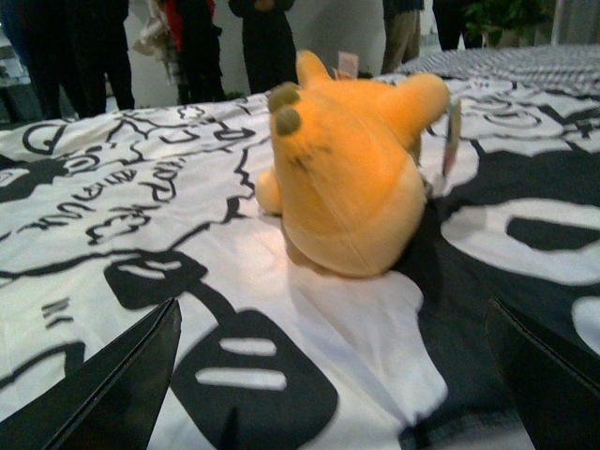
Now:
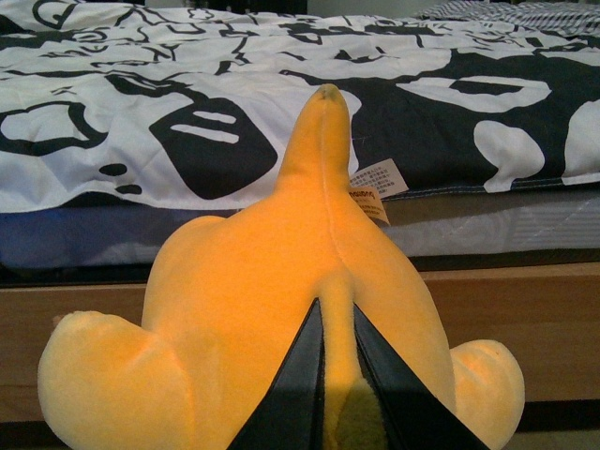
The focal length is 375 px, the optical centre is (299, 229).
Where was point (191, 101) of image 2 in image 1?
[213, 319]
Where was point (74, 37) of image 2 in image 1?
[66, 165]
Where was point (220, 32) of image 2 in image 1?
[215, 134]
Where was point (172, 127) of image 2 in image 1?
[196, 382]
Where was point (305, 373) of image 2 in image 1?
on the gripper
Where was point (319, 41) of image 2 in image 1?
hidden
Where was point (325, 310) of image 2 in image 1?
moved
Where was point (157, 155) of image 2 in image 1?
[184, 439]
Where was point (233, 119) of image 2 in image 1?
[272, 349]
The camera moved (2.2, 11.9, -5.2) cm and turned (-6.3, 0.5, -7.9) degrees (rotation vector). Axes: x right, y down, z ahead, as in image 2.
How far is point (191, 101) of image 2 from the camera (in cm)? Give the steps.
Match in image 1: (213, 319)
Lens distortion: small
Without the rotation = (213, 319) rotated by (6.3, -0.5, 7.9) degrees = (203, 264)
Parallax in y = 264 - 101 = 163 px
Pixels from centre = 264 - 229 = 35 px
Depth = (focal length * move down - pixels from centre * move ahead) / parallax = (375 * 11.9 - 35 * (-5.2)) / 163 = (4462.5 - (-182)) / 163 = 4644.5 / 163 = 28.5 cm
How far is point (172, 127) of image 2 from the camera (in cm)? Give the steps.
Match in image 1: (196, 382)
Lens distortion: small
Without the rotation = (196, 382) rotated by (6.3, -0.5, 7.9) degrees = (180, 321)
Parallax in y = 321 - 127 = 194 px
Pixels from centre = 321 - 229 = 92 px
Depth = (focal length * move down - pixels from centre * move ahead) / parallax = (375 * 11.9 - 92 * (-5.2)) / 194 = (4462.5 - (-478.4)) / 194 = 4940.9 / 194 = 25.5 cm
